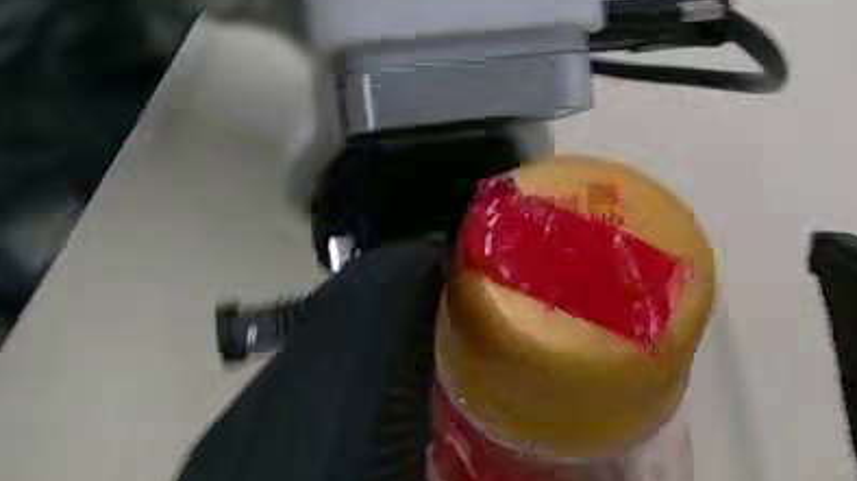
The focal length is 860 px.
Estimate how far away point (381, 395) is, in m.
0.069
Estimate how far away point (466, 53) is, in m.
0.154
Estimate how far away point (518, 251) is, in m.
0.099
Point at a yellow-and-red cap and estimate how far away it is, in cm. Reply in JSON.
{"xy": [577, 277], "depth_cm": 9.6}
